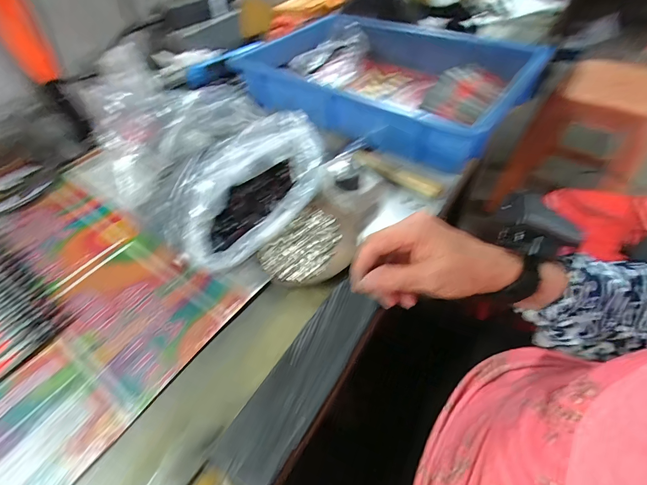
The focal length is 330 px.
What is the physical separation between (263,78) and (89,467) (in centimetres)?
53.3

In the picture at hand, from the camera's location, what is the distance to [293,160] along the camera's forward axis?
41.3 cm

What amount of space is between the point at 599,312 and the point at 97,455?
1.373 feet

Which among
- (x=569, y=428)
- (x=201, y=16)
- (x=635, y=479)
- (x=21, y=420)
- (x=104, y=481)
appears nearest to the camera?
(x=635, y=479)

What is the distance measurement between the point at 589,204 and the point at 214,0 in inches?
30.98

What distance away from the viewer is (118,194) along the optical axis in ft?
1.48

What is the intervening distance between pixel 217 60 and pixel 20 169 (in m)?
0.34

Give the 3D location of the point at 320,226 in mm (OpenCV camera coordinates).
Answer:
(-3, -18, 377)

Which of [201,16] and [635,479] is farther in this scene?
[201,16]

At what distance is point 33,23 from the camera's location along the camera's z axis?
43.1cm

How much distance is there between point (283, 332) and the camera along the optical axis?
301 mm

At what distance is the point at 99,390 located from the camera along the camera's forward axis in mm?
276

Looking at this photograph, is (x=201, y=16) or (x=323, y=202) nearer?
(x=323, y=202)

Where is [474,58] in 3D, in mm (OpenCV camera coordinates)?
(266, -326, 588)

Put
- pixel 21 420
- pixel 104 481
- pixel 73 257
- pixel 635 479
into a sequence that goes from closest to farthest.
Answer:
pixel 635 479
pixel 104 481
pixel 21 420
pixel 73 257

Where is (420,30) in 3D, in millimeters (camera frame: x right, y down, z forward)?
(174, -383, 598)

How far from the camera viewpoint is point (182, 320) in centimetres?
31.6

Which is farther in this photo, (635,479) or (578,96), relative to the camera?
(578,96)

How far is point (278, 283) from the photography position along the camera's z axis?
326 mm

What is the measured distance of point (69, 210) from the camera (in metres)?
0.44

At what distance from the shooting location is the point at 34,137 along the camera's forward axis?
499 mm

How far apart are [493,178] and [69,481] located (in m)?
1.49

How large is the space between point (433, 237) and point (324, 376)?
14.0 cm
